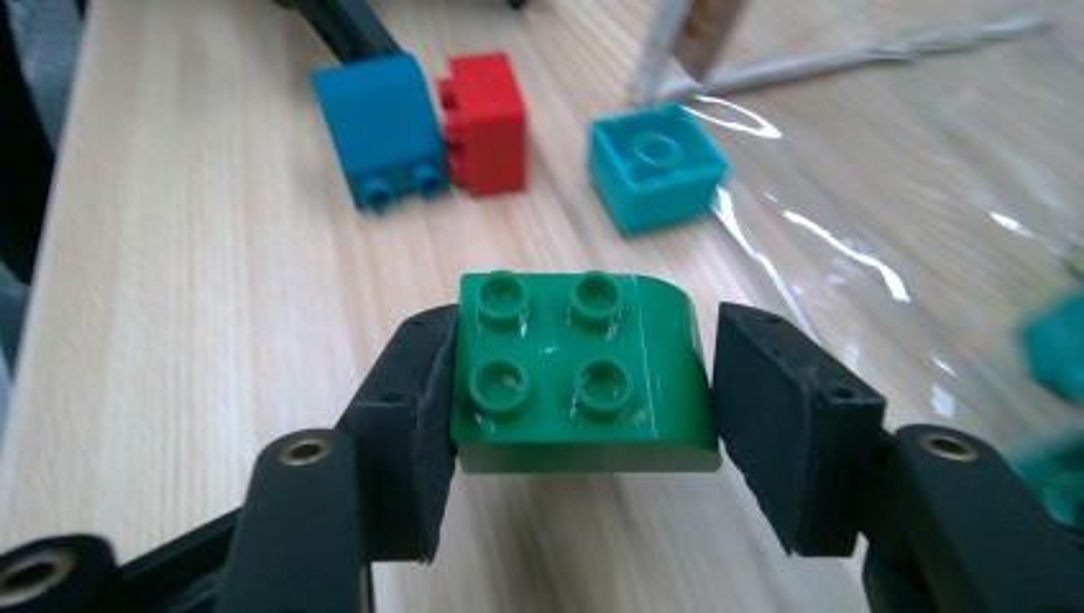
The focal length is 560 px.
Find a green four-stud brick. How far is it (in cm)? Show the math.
Location: (576, 358)
Endpoints: (585, 272), (585, 471)
Apparent size = 471 − 272 = 199 px
True size ≈ 3.2 cm
Distance from the camera = focal length × true size ÷ apparent size = 560 × 3.2 ÷ 199 = 9.0 cm
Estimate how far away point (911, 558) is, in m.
0.06
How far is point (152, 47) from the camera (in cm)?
22.4
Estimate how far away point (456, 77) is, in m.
0.17
